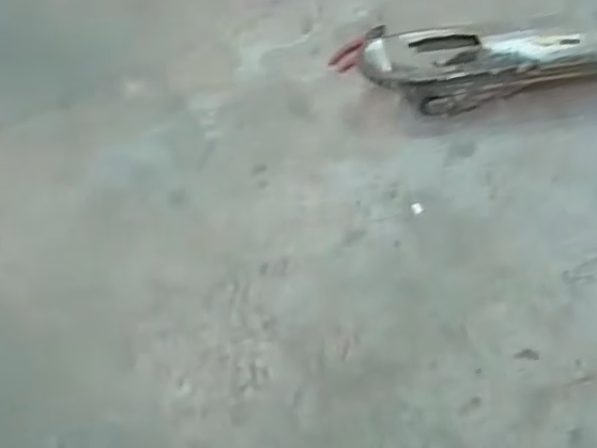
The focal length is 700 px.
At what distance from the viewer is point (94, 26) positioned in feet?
5.61

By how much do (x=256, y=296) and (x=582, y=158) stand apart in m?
0.78

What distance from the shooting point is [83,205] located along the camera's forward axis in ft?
4.62

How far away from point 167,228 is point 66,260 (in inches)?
7.49

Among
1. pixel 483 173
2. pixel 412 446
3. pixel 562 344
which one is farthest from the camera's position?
pixel 483 173

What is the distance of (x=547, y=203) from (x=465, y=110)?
0.27 m

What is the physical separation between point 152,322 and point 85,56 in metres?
0.73

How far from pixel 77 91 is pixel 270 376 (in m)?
0.81

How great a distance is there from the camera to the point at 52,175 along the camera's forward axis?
1.45 m

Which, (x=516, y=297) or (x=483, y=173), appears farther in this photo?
(x=483, y=173)

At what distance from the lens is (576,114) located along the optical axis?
4.947 ft

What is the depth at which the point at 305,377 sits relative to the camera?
120.8cm

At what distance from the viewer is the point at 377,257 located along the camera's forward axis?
4.267ft

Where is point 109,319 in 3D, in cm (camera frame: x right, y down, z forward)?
(-33.0, 16.9, 127.7)

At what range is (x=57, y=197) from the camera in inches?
55.99

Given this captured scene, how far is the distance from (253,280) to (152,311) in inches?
7.30

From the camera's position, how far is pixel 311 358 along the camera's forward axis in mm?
1224

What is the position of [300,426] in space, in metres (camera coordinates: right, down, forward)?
(0.006, 0.331, 1.148)

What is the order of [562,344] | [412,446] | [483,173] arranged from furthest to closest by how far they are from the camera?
[483,173]
[562,344]
[412,446]

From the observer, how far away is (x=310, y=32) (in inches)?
65.62

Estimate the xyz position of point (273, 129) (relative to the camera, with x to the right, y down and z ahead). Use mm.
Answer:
(-51, -206, 1552)

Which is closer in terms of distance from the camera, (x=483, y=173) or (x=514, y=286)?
(x=514, y=286)

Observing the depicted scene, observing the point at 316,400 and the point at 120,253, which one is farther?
the point at 120,253
